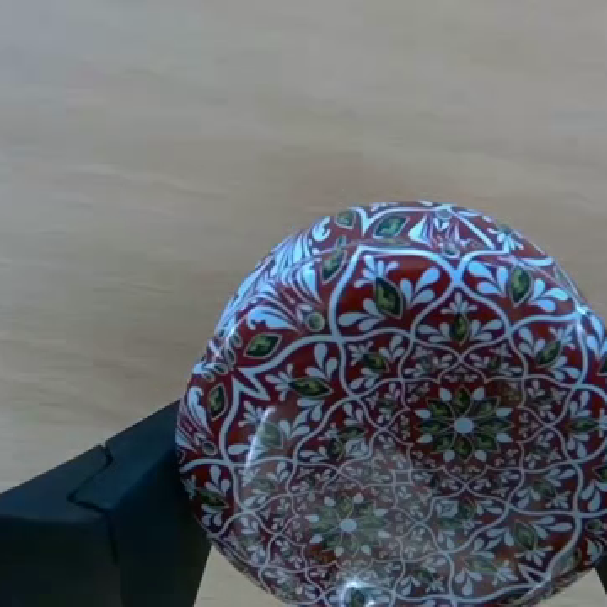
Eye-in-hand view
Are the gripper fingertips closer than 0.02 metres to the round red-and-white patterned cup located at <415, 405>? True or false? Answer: false
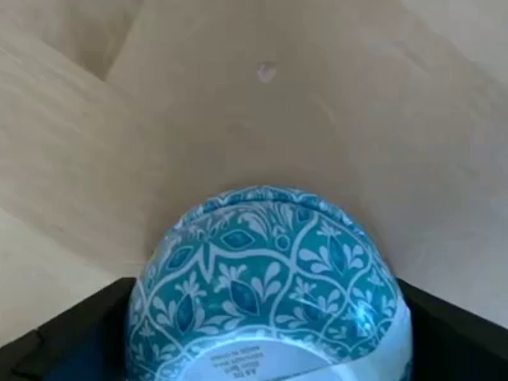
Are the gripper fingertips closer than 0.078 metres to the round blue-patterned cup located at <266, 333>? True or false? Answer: true
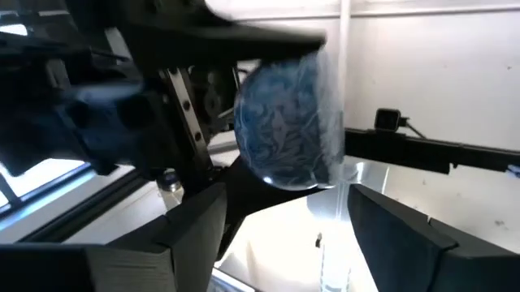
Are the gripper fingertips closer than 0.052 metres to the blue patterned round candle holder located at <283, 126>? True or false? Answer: true
